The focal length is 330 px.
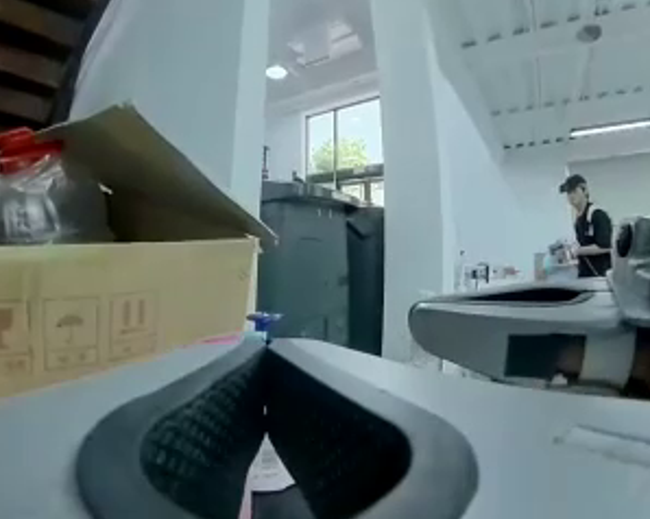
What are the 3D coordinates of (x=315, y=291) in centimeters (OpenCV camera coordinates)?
(-3.1, 10.7, 112.9)

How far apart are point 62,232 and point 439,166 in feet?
4.094

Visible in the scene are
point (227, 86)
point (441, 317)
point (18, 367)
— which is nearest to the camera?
point (441, 317)

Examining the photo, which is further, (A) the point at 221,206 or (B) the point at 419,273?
(B) the point at 419,273

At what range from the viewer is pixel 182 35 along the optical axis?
2.707 feet

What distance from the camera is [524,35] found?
7.451 ft

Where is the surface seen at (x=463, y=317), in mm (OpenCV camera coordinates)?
(63, 27, 152)

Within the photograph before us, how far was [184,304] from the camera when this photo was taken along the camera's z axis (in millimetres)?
334

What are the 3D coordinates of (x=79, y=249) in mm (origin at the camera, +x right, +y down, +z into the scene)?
(-204, 0, 232)

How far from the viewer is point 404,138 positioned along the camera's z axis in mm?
1321

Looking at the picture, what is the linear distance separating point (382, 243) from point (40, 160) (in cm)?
144.9

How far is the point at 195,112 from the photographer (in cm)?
75.9

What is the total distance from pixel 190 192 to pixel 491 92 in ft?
13.226

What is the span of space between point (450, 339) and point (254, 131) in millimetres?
694

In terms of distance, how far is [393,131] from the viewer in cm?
134.5

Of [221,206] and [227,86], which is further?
[227,86]

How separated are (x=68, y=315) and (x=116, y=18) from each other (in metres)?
1.915

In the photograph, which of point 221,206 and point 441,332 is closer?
point 441,332

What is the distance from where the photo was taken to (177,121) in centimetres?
80.8

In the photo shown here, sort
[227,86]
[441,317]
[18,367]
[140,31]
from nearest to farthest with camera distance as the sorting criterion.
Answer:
[441,317], [18,367], [227,86], [140,31]

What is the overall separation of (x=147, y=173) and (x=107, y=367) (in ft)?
0.800

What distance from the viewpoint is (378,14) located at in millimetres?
1333

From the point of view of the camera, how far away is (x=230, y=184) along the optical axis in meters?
0.680
